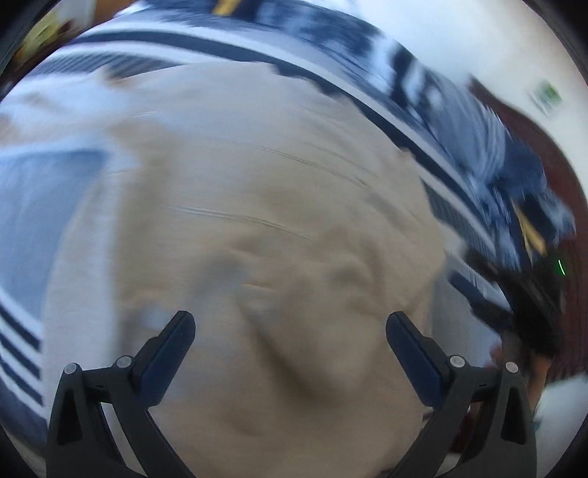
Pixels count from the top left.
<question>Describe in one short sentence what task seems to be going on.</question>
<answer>A gripper seems to be handling or folding a beige garment on a bed.</answer>
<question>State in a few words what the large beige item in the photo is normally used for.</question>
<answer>Wearing as clothing</answer>
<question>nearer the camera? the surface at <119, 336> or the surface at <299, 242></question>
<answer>The surface at <119, 336>.</answer>
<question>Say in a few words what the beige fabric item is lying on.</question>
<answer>A blue-and-white striped cover</answer>
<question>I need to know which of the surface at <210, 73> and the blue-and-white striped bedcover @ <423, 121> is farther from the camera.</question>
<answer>The blue-and-white striped bedcover @ <423, 121>.</answer>
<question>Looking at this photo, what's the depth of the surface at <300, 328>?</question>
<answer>0.168 m.</answer>
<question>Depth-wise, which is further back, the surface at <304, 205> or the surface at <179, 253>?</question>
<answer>The surface at <304, 205>.</answer>
